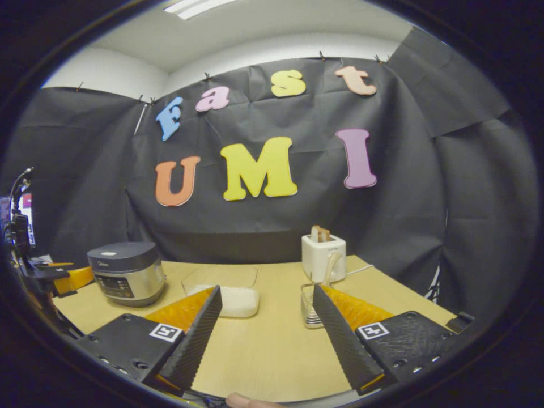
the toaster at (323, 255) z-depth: 0.560 metres
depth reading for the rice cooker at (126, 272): 0.353 metres
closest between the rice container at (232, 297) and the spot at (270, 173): the rice container at (232, 297)
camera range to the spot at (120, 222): 0.952 metres
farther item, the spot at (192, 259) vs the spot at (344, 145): the spot at (192, 259)
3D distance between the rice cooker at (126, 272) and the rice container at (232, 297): 0.306 metres
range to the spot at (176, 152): 0.980 metres
